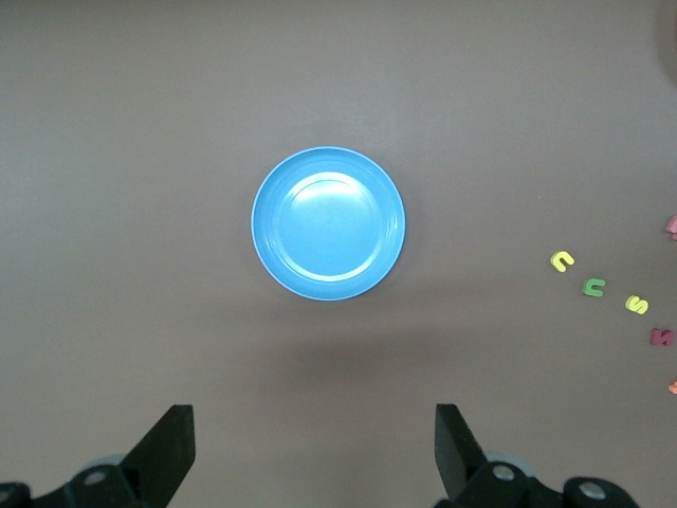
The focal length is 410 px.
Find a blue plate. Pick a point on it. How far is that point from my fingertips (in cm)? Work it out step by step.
Where the fingertips would meet: at (316, 413), depth ~ 16.4 cm
Blue plate: at (328, 214), depth ~ 54.1 cm
Forward = object depth - fingertip depth = 54.1 - 16.4 = 37.7 cm
Right of the fingertips ~ -0.7 cm
Down from the fingertips ~ -12.1 cm
Distance = sqrt(forward**2 + right**2 + down**2) = sqrt(37.7**2 + (-0.7)**2 + (-12.1)**2) = 39.6 cm
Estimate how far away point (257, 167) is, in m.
0.542
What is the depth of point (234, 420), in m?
0.587
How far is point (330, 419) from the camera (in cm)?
58.1
